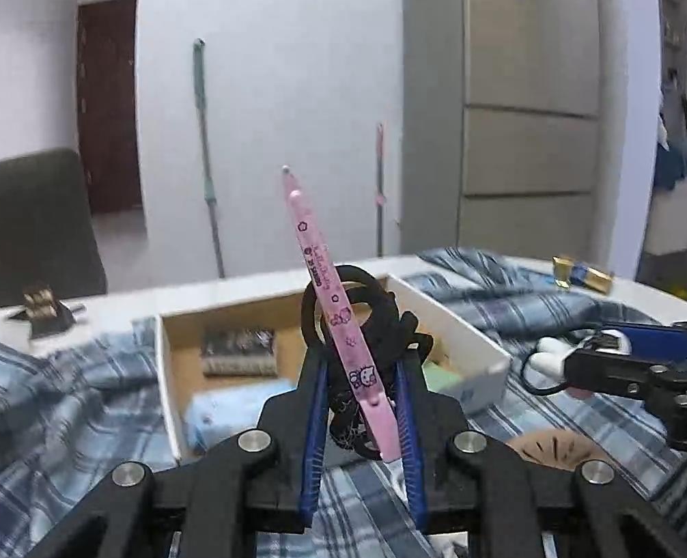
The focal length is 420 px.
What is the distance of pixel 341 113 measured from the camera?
55.75 inches

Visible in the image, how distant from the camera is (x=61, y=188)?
34.18 inches

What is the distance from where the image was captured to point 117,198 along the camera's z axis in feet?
11.886

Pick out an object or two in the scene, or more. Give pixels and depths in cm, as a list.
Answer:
- cardboard box (487, 376): 28.5 cm
- pink card (333, 311): 11.7 cm

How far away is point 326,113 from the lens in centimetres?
140.0

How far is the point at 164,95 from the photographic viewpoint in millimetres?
1236

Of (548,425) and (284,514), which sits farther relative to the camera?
(548,425)

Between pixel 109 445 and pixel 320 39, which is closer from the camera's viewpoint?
pixel 109 445

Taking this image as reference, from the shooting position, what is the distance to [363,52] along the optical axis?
134.3cm

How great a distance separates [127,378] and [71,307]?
0.766ft

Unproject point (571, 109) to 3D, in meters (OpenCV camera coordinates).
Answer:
(0.699, -0.512, 1.073)

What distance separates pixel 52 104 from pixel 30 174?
282.4cm

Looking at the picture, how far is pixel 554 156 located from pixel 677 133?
1657mm

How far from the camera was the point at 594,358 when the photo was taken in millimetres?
161

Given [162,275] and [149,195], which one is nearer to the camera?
[149,195]

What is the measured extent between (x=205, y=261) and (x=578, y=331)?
1.351 m

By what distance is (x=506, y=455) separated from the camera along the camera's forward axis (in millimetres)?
76

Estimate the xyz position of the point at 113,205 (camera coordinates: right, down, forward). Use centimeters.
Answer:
(-226.5, -68.8, 364.0)
